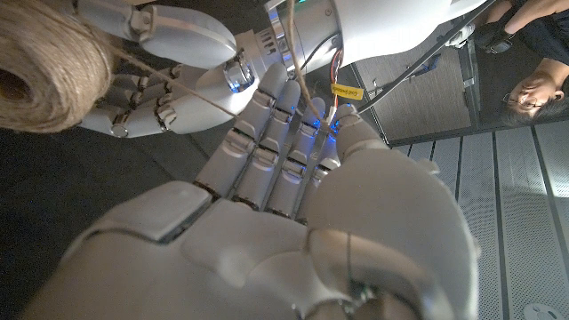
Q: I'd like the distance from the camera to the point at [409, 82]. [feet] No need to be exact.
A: 6 feet
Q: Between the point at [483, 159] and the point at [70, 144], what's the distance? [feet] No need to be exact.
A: 7 feet
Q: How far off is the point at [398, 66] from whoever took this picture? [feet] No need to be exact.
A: 6 feet
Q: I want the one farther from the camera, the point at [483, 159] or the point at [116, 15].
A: the point at [483, 159]
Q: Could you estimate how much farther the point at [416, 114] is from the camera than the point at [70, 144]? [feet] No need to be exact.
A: 5 feet
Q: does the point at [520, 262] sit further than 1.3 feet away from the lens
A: yes
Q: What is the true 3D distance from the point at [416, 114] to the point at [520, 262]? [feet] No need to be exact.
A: 4 feet
